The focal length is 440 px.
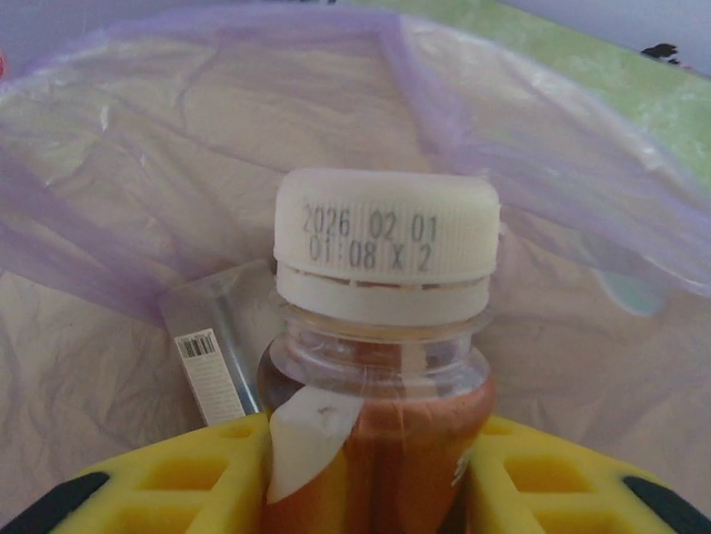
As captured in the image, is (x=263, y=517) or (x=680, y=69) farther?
(x=680, y=69)

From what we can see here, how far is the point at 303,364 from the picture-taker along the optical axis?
2.65 inches

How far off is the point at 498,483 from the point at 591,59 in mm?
537

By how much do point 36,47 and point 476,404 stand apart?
0.28 meters

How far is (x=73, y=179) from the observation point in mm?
141

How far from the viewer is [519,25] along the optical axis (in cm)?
47.3

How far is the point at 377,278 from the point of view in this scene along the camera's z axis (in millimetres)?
61

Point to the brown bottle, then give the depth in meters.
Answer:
[378,445], 0.060 meters

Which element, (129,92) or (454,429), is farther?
(129,92)

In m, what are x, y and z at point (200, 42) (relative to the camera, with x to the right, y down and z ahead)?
(-0.043, -0.063, 0.121)

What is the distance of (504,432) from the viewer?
0.07 metres

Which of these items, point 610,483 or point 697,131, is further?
point 697,131

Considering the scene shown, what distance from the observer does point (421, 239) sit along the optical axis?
0.198 ft

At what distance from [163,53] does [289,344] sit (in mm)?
98

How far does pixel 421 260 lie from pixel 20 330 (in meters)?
0.19

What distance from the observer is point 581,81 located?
46.3cm

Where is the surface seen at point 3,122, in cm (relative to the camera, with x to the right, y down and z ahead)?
(-9.6, -3.9, 11.8)

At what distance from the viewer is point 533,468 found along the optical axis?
0.220ft

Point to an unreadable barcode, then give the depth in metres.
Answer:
(198, 345), 0.235 metres
